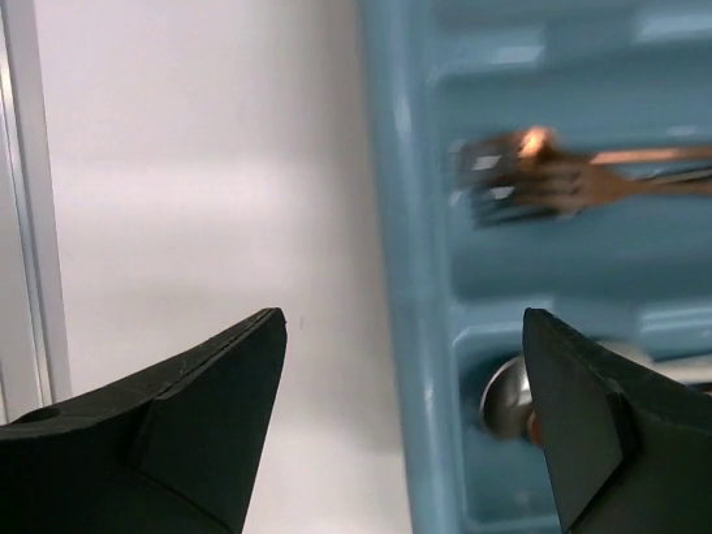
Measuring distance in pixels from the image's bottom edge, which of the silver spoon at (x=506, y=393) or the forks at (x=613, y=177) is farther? The forks
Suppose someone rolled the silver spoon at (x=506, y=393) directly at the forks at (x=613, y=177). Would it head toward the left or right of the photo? Right
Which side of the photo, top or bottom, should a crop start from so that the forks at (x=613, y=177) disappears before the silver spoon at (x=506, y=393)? Top
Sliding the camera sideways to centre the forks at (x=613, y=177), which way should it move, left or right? Right
